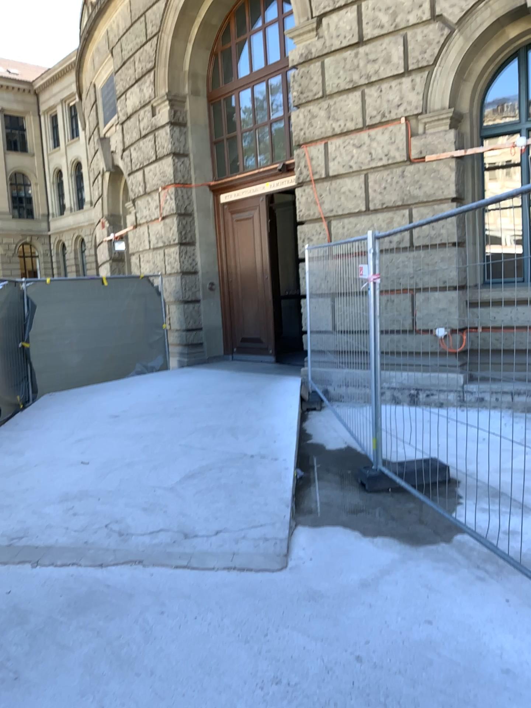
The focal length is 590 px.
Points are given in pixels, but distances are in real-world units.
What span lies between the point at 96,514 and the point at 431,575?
2275 mm

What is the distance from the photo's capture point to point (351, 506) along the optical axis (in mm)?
4223

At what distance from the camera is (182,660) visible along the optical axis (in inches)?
97.3

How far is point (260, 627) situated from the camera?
2.71 metres

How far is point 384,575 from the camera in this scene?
125 inches

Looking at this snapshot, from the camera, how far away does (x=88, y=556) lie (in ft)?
11.6

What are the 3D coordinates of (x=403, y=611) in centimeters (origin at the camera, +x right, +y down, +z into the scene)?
(65, 123, 280)

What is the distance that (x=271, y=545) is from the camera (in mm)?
3570

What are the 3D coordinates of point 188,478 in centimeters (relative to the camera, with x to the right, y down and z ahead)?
(-63, 101, 474)

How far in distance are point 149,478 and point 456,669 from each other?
9.76 feet

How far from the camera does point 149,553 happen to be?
11.6 feet

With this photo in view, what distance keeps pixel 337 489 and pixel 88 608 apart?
214cm

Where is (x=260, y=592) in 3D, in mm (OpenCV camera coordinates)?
(-34, 1238, 3059)

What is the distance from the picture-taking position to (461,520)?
3.93m

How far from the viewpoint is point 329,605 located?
289cm
